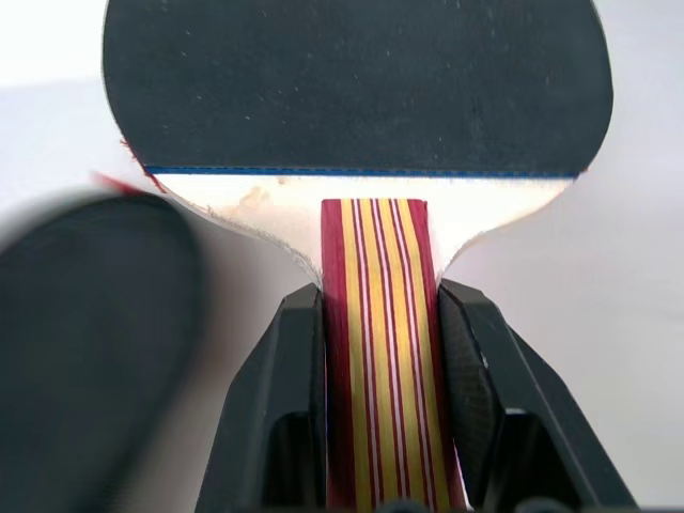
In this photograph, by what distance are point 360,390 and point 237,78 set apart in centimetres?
8.3

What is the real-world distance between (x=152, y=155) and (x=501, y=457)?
0.322 ft

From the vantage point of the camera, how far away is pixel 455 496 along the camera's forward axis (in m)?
0.074

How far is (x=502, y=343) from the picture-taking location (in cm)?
6.9

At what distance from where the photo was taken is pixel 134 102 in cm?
10.5

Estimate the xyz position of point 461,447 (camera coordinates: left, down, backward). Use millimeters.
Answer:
(-22, 34, -74)

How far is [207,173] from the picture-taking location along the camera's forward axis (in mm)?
103

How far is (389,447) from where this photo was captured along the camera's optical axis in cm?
7.6

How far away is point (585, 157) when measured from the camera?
0.110m

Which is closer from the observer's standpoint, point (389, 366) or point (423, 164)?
point (389, 366)

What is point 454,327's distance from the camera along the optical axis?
7.9 centimetres

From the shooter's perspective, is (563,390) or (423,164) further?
(423,164)

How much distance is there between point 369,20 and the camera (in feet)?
0.378

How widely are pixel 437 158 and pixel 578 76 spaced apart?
4.7cm

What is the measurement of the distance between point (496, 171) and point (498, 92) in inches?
0.90

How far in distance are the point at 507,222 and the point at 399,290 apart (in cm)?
3.9

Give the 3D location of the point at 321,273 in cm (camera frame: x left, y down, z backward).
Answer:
(0.3, 0.4, -9.4)

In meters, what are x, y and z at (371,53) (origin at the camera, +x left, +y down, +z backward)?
(-0.009, -0.055, -0.113)

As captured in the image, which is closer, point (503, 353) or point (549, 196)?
point (503, 353)

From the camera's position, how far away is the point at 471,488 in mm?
68
